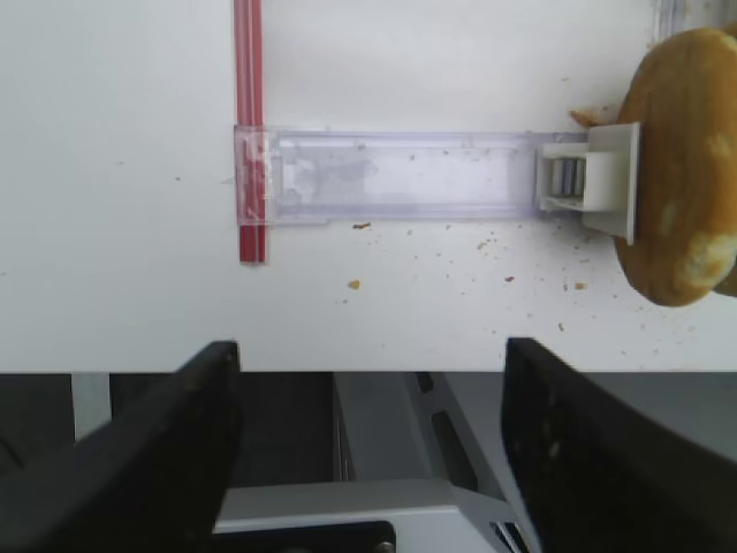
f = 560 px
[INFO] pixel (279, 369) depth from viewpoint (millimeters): 243
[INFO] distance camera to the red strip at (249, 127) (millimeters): 223
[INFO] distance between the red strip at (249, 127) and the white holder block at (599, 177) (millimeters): 131
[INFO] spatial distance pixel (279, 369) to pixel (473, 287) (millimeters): 91
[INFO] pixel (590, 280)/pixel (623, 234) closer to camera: pixel (623, 234)
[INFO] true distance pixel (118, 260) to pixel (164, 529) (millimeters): 171
